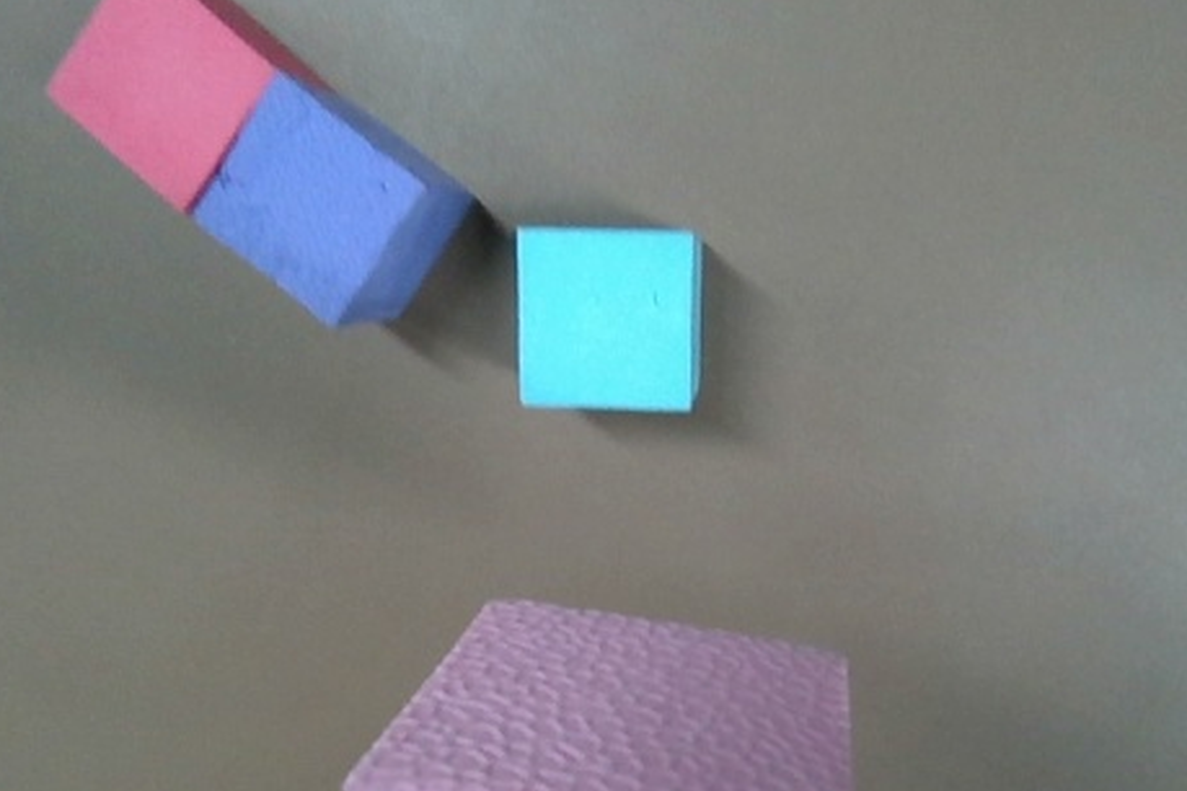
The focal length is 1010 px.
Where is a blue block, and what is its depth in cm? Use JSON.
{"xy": [609, 293], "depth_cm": 33.6}
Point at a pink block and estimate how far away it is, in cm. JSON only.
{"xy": [166, 71], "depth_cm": 33.0}
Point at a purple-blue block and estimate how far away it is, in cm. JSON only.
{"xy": [321, 200], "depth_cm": 33.5}
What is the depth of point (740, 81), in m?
0.374
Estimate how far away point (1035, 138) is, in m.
0.371
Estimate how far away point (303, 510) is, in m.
0.426
